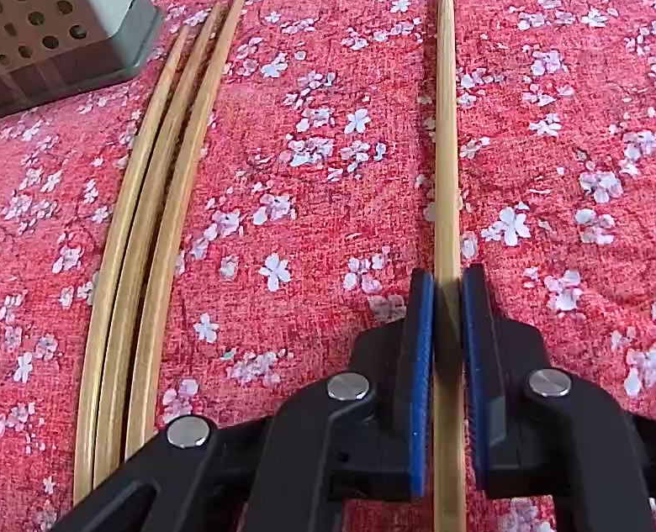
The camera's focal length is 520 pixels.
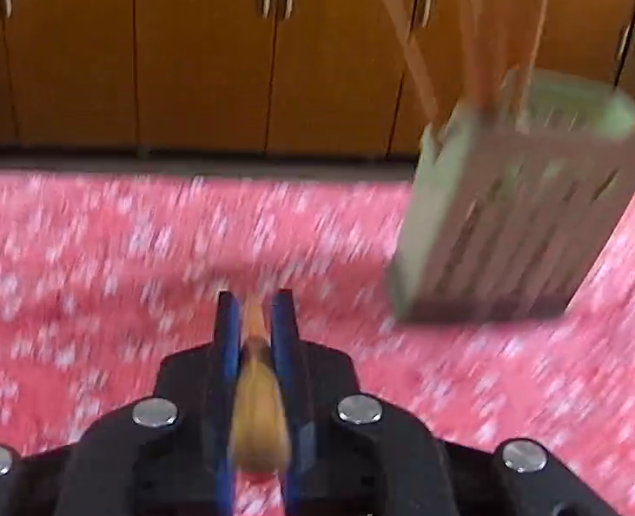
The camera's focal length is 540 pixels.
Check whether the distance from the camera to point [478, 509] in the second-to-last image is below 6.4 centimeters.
no
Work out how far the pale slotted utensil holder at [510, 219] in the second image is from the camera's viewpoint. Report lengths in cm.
27.3 centimeters
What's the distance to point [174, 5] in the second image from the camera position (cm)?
121.6 centimeters
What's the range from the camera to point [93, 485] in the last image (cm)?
6.2 centimeters
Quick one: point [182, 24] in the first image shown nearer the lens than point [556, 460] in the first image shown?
no
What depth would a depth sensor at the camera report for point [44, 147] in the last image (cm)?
143.2 centimeters
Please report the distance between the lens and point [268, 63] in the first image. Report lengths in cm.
19.6 centimeters
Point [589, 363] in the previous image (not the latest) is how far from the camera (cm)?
10.8 centimeters
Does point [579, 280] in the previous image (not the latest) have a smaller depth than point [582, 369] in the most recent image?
yes
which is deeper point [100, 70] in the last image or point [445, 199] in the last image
point [100, 70] in the last image
